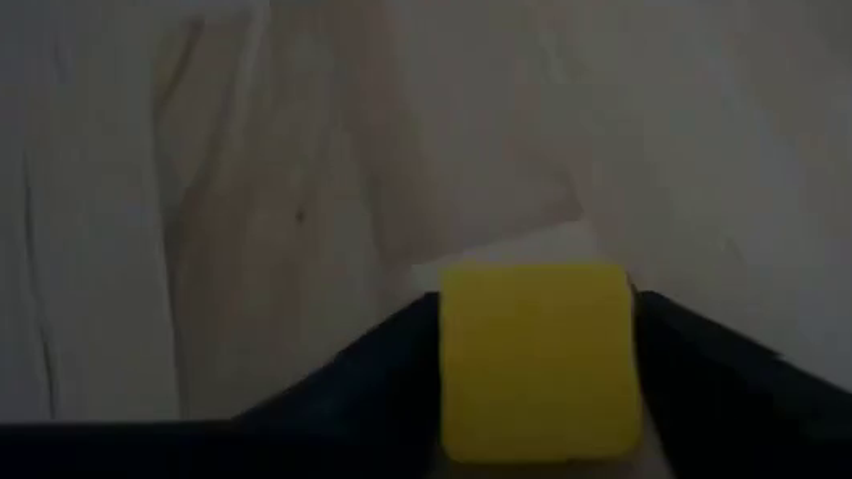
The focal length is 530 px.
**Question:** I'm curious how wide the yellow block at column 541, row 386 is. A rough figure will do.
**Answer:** About 3 cm

